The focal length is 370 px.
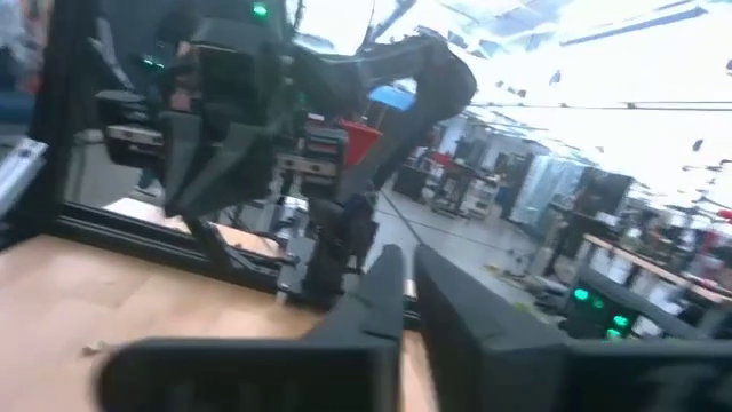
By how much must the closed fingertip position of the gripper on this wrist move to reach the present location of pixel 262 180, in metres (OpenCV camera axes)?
(-0.085, -0.036, 0.158)

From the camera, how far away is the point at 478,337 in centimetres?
6.1

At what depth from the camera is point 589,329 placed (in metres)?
3.125

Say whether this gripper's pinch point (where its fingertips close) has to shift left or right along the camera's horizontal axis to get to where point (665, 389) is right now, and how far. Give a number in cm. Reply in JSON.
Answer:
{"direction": "right", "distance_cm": 1.8}

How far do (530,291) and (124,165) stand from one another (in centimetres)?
422.1

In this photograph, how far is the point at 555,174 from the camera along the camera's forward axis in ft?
14.773

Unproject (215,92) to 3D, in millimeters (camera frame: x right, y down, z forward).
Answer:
(-107, -80, 262)

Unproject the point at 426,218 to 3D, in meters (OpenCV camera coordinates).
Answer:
(0.759, 0.165, 4.723)

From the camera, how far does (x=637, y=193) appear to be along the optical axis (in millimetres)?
3727

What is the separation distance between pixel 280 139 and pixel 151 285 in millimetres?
276

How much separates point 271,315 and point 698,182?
15.628ft

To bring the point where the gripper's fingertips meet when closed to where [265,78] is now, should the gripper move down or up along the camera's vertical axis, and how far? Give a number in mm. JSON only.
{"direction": "up", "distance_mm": 108}

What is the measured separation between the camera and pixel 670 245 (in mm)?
3146

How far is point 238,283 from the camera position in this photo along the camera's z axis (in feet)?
1.597

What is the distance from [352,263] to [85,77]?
386mm

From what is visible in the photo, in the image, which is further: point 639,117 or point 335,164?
point 639,117

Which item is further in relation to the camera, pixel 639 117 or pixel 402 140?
pixel 639 117

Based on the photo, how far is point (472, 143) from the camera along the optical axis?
4.761m

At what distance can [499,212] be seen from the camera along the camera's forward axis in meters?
4.733

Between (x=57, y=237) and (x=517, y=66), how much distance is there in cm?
495.5

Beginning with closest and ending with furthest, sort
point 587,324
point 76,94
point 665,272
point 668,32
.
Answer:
point 76,94 → point 665,272 → point 587,324 → point 668,32

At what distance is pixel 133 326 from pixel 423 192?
474.2 centimetres

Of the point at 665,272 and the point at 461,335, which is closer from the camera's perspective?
the point at 461,335

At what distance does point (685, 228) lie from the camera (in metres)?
3.173

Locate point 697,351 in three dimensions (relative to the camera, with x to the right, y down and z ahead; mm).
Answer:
(32, 14, 35)

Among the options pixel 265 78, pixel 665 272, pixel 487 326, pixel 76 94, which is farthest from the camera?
pixel 665 272

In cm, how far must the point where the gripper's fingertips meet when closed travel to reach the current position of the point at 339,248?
39.0
